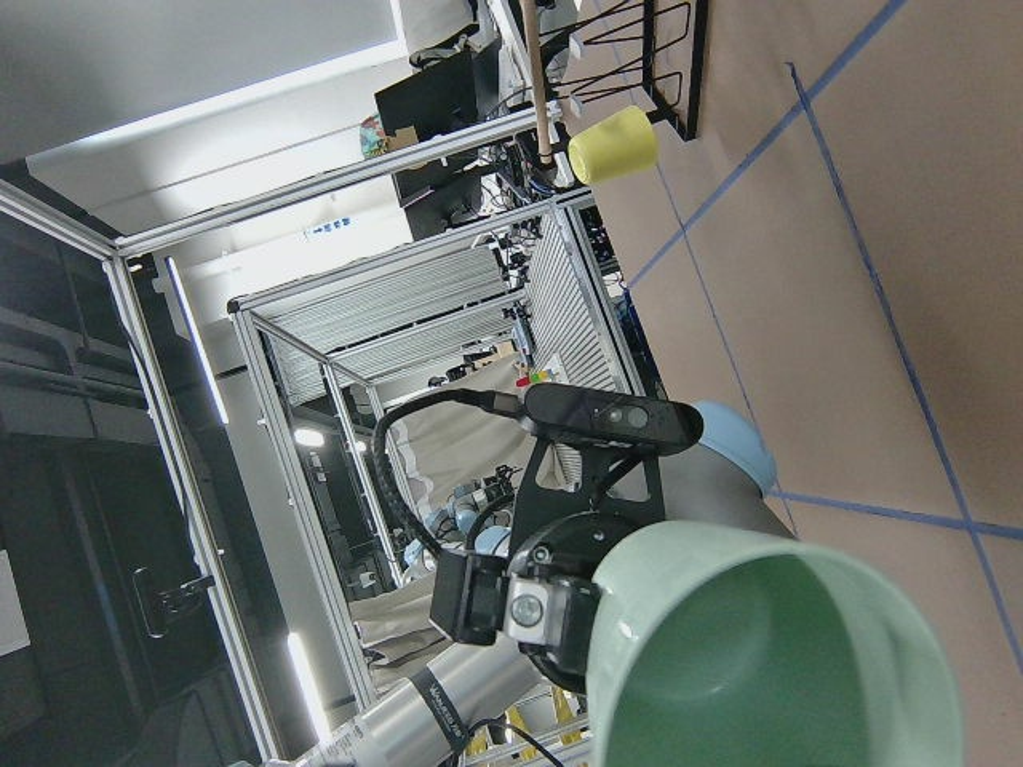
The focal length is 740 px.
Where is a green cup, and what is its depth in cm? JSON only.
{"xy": [747, 647], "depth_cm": 26.5}
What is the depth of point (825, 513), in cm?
92.7
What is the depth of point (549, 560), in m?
0.321
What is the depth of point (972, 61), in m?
0.467
